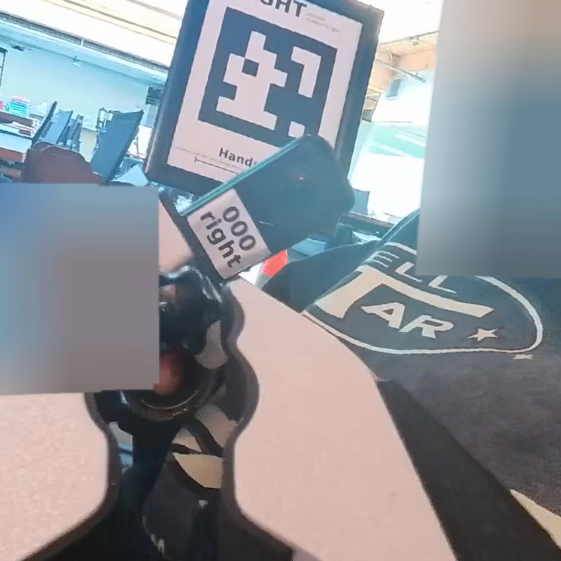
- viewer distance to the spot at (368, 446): 8.3 centimeters
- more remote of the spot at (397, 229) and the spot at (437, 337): the spot at (397, 229)
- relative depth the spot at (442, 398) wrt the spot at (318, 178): -6.8 centimeters
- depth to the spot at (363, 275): 30.5 centimeters
